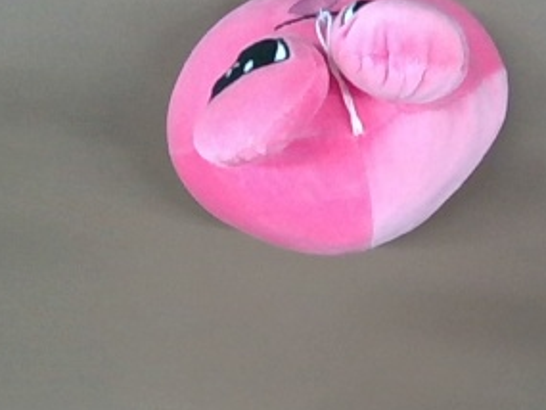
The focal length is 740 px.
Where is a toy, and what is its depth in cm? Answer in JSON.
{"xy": [338, 104], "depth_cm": 31.4}
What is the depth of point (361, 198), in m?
0.33
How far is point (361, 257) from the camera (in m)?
0.51
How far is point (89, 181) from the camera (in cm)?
48.6
